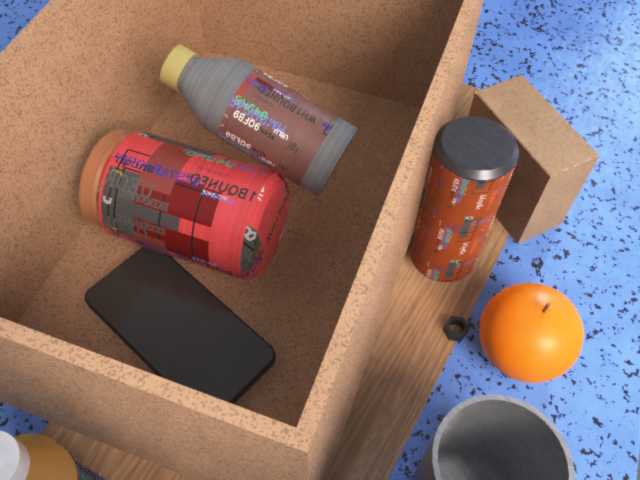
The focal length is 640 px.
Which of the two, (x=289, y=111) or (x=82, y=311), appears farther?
(x=82, y=311)

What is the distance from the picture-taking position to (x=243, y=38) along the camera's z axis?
0.608m

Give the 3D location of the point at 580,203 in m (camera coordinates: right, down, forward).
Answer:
(0.221, -0.031, 0.545)

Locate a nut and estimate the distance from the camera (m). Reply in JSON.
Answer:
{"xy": [458, 322], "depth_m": 0.477}

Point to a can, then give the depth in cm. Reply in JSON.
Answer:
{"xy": [461, 196], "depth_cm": 40.7}

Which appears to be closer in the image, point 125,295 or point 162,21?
point 125,295

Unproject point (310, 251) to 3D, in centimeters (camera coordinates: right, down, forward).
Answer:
(-0.8, 0.9, 51.2)

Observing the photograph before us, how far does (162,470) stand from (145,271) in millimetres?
148

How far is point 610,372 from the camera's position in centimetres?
46.3

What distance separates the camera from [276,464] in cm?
29.9

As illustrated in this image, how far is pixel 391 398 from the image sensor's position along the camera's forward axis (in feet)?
1.476

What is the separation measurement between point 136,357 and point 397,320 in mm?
192

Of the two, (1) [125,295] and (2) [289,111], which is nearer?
(2) [289,111]

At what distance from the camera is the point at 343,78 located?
23.77 inches

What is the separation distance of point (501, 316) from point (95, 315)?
0.293m

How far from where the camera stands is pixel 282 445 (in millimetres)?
267

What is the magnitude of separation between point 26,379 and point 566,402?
0.349m

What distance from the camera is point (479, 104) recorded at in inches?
19.42

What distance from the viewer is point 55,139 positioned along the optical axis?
1.491 feet
